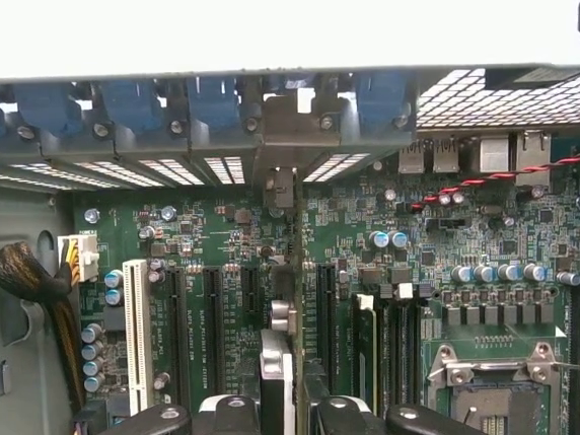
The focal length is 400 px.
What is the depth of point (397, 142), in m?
0.109
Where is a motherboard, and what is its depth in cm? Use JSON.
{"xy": [438, 307], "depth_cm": 22.2}
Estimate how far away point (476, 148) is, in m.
0.194
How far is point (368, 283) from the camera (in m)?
0.217
